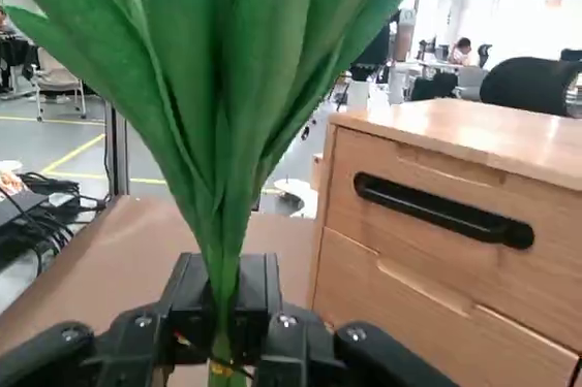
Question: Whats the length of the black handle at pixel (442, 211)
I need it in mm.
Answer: 196 mm

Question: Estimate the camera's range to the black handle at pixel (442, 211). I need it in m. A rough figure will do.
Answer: 0.42 m

